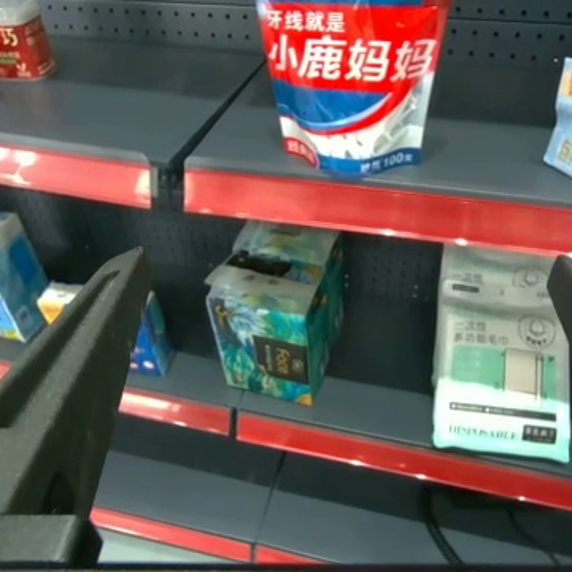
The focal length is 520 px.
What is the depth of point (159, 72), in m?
0.612
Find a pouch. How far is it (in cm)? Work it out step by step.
Pixel: (353, 80)
Endpoints: (274, 88), (431, 88)
Size in the image = 431 − 274 = 157 px
Physical size ≈ 12.8 cm
Depth = focal length × physical size ÷ size in the image = 520 × 12.8 ÷ 157 = 42.4 cm
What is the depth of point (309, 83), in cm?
41.3
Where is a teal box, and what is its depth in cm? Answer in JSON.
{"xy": [275, 310], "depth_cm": 60.8}
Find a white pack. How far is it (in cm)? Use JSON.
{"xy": [502, 374], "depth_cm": 67.7}
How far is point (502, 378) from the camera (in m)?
0.675
